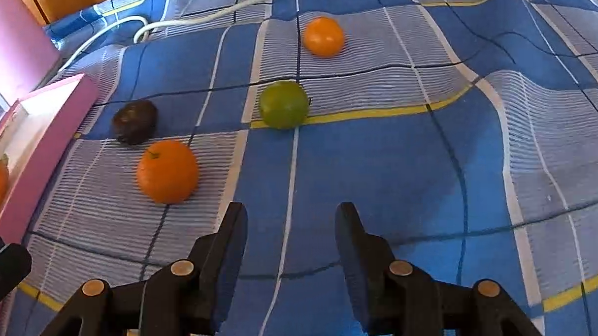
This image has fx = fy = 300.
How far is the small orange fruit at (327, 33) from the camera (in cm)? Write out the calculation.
Physical size ≈ 3.5 cm
Edges: (309, 52), (338, 23)
Apparent size = √((338 - 309)² + (52 - 23)²) = 41 px
Distance = focal length × physical size / apparent size = 300 × 3.5 / 41 = 25.6 cm
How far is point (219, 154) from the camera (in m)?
0.200
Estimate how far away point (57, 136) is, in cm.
22.4
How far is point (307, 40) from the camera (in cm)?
24.9
